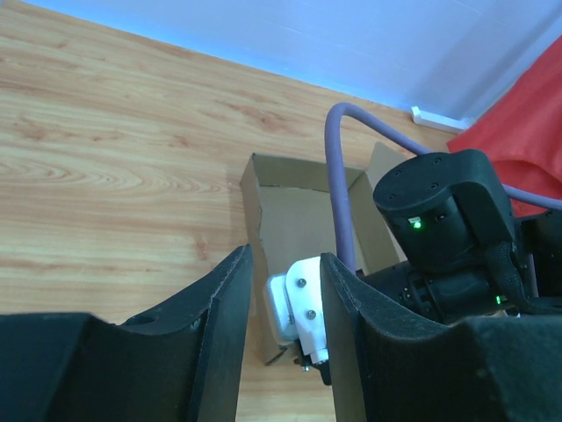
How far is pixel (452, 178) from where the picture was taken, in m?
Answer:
It's roughly 0.195 meters from the lens.
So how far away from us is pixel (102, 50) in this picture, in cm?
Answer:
Roughly 55.2 centimeters from the viewpoint.
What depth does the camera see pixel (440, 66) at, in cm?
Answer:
Somewhere near 75.3 centimeters.
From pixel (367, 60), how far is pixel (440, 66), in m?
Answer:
Best guess: 0.173 meters.
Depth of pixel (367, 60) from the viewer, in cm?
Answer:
The camera is 72.2 centimeters from pixel (367, 60).
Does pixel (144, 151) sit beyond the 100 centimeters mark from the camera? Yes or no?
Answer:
No.
